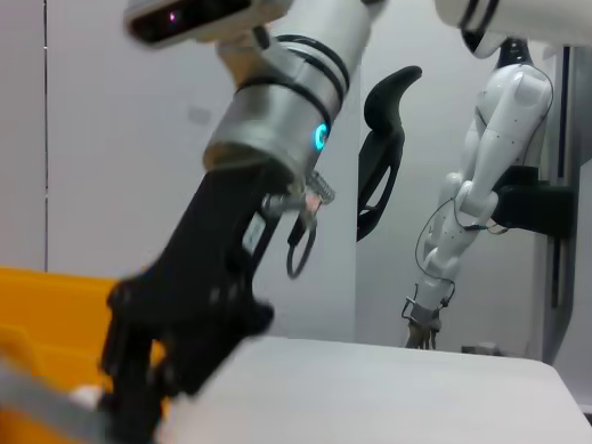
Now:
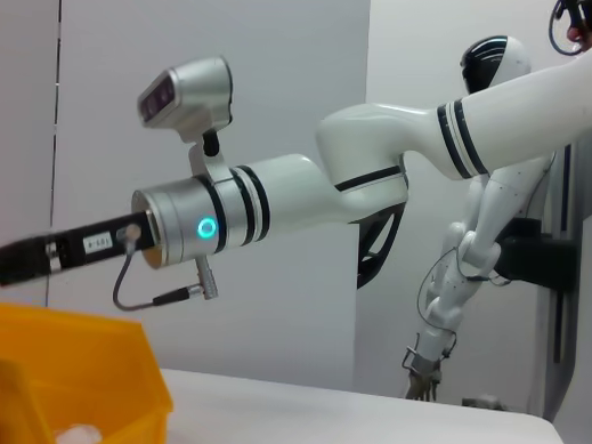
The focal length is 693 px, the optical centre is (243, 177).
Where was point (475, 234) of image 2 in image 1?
[472, 184]
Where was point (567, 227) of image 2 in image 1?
[564, 173]
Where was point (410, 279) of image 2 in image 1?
[407, 230]
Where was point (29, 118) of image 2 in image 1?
[18, 80]
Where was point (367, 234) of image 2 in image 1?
[367, 184]
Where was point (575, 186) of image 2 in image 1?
[572, 132]
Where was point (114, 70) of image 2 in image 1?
[103, 28]
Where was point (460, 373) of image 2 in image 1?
[459, 322]
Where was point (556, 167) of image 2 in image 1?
[552, 113]
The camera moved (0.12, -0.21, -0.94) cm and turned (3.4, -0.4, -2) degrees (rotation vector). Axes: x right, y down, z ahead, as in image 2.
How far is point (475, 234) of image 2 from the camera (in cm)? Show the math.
In image 1: (472, 184)
Lens distortion: small
Without the rotation = (472, 184) rotated by (-3.4, 0.4, 2) degrees = (477, 233)
Disparity in x = 477 - 475 = 2 px, too small to triangulate
Depth ≈ 179.3 cm
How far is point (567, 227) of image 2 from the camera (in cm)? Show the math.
In image 1: (564, 173)
Lens distortion: small
Without the rotation = (564, 173) rotated by (-3.4, 0.4, 2) degrees = (570, 226)
Disparity in x = 570 - 567 = 3 px, too small to triangulate
Depth ≈ 183.4 cm
